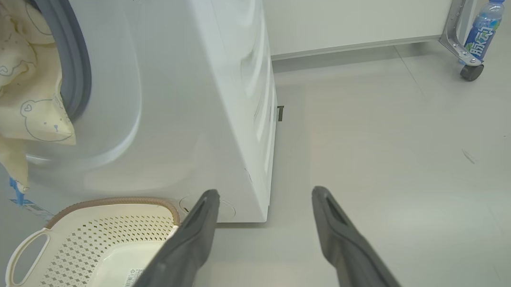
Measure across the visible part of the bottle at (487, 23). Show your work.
Physical span ≈ 6.3 cm
Edges: (475, 18), (496, 28)
Span in the image = √((496 − 475)² + (28 − 18)²) = 23 px
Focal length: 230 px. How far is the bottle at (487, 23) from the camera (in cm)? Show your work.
Depth = focal length × physical span ÷ span in the image = 230 × 6.3 ÷ 23 = 63.0 cm
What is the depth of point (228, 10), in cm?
28.0
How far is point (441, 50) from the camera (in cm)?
79.9
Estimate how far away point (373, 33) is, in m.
0.727
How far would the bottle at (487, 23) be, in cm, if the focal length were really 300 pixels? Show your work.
Depth = focal length × physical span ÷ span in the image = 300 × 6.3 ÷ 23 = 82.2 cm
